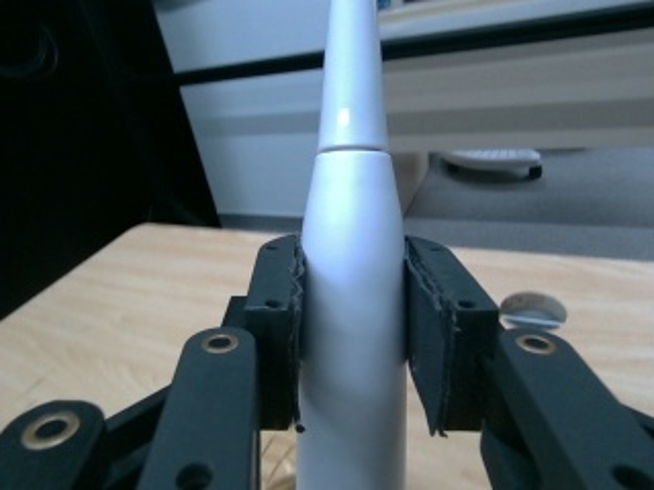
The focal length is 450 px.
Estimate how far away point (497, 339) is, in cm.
7.3
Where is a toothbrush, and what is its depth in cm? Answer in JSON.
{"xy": [352, 352], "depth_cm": 9.2}
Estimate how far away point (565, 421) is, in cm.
5.4
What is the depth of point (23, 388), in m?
0.408
